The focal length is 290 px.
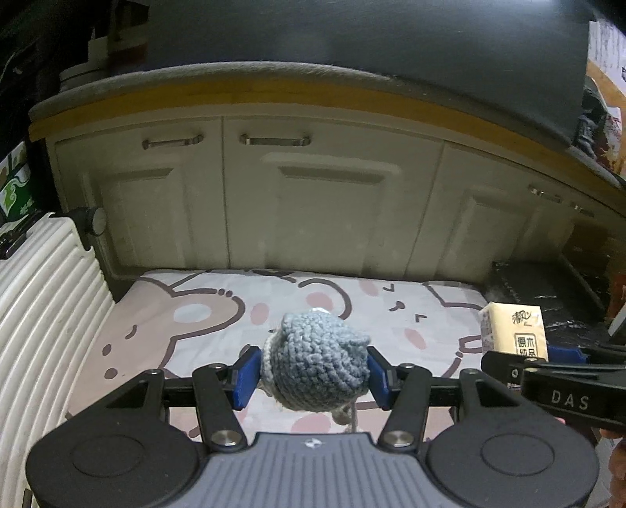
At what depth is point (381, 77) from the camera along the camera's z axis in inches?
12.02

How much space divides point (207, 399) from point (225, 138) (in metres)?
0.417

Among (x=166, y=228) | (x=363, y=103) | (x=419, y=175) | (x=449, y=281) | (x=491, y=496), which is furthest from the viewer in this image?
(x=449, y=281)

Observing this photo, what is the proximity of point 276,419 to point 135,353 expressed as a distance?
9.44 inches

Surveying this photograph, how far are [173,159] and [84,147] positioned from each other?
0.188 metres

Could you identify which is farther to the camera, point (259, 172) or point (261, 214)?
point (261, 214)

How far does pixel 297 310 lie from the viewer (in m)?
0.482

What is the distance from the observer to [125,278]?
54.4 centimetres

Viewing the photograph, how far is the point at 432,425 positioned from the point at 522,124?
48.4cm

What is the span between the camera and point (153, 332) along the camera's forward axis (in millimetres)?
415

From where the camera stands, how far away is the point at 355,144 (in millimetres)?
406

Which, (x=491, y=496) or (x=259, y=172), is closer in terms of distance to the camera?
(x=491, y=496)

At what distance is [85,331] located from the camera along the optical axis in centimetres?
36.9

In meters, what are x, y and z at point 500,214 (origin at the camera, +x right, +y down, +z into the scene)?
(0.380, -0.142, 0.484)

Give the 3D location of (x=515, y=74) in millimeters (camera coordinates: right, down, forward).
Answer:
(310, -320, 269)

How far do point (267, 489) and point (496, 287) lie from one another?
618 mm

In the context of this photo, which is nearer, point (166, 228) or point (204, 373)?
point (204, 373)

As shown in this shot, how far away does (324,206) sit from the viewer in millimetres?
477

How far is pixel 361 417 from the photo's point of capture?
338 mm

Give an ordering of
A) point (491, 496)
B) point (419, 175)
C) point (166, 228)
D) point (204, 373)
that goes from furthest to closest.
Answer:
point (166, 228) > point (419, 175) > point (204, 373) > point (491, 496)

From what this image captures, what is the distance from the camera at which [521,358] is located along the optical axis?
143 mm

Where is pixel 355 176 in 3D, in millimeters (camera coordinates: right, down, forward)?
(70, -174, 443)

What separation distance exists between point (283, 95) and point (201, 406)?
385 mm
